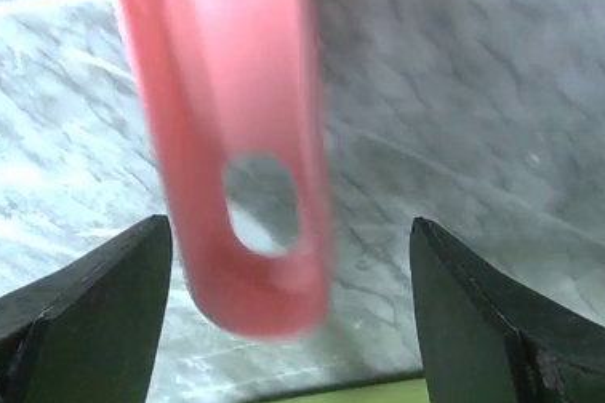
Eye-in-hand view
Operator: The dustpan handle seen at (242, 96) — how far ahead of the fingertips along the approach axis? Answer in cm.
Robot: It's 0.8 centimetres.
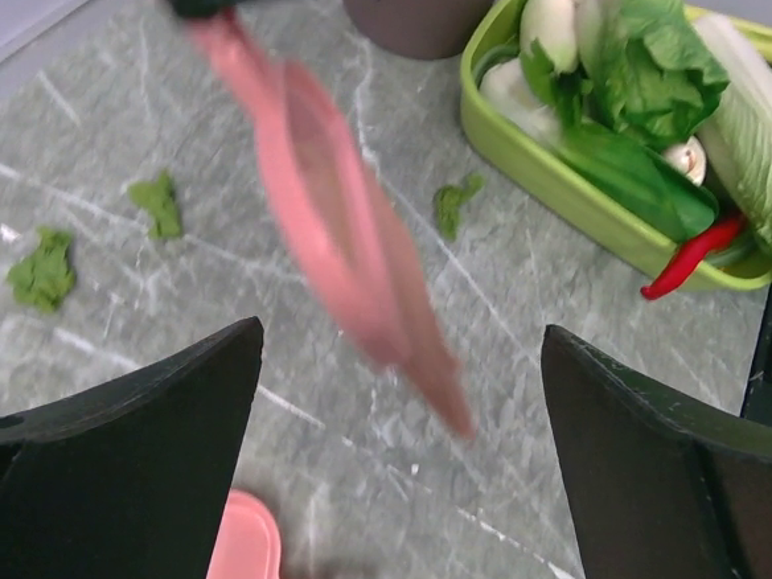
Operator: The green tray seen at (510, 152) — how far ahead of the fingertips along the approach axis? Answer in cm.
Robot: It's 30.3 centimetres.
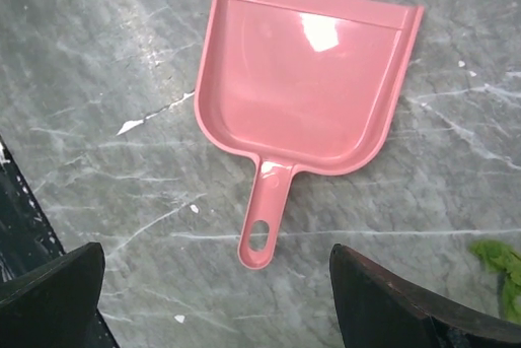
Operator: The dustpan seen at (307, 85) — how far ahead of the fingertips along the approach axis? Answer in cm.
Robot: It's 18.0 centimetres.
